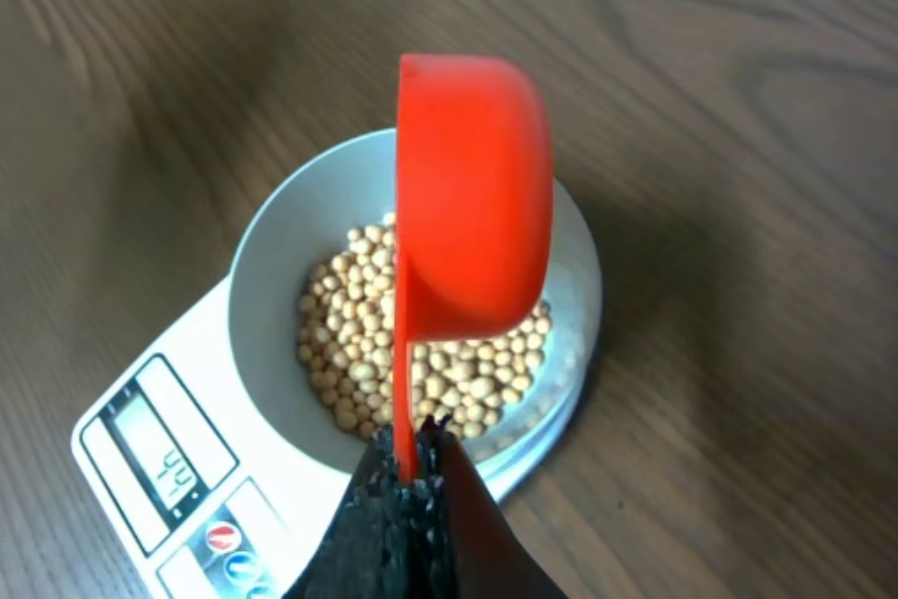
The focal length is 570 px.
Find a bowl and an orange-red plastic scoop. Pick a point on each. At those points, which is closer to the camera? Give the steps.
Bowl: pixel (335, 196), depth ≈ 21.6 cm
Orange-red plastic scoop: pixel (471, 125), depth ≈ 9.8 cm
Compare the depths: 9.8 < 21.6
Closer to the camera: orange-red plastic scoop
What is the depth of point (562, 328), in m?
0.196
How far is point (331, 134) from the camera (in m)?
0.316
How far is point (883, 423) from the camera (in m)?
0.214
